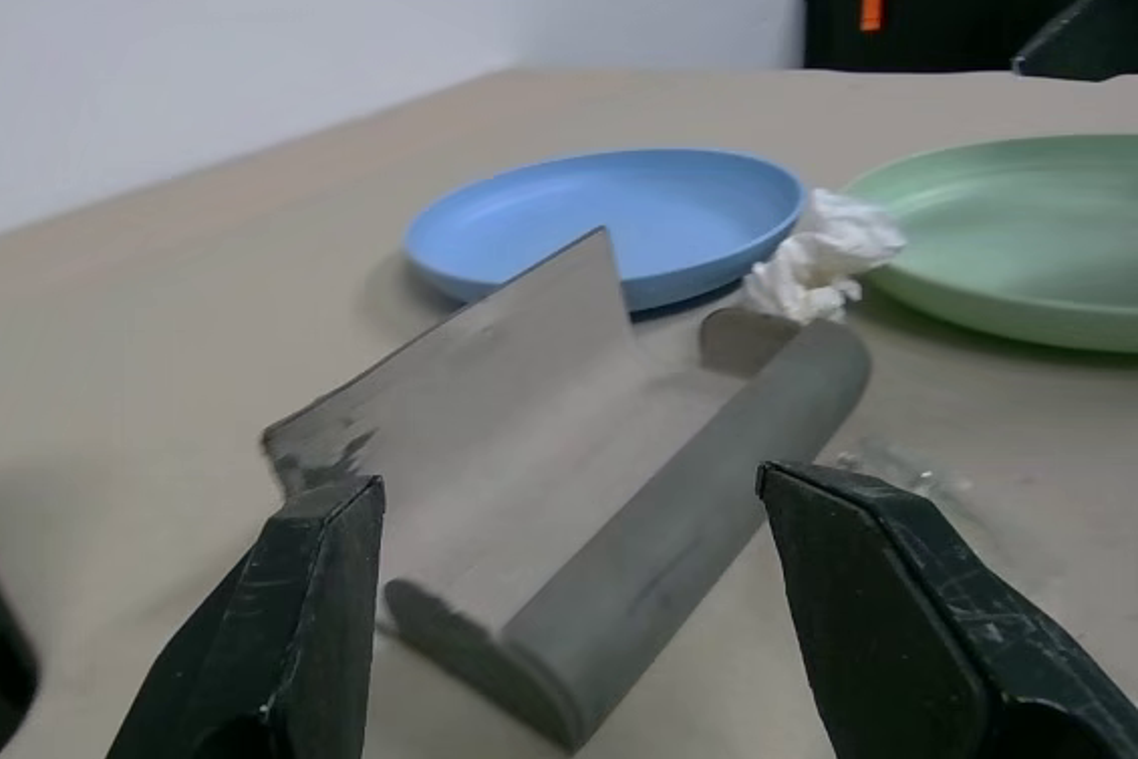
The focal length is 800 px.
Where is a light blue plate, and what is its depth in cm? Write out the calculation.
Pixel: (687, 214)
Edges: (409, 229), (790, 229)
Size in the image = 790 − 409 = 381 px
Actual size ≈ 17.5 cm
Distance = focal length × actual size ÷ size in the image = 800 × 17.5 ÷ 381 = 36.7 cm
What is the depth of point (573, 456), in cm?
24.4
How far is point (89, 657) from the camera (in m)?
0.20
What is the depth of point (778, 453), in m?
0.20
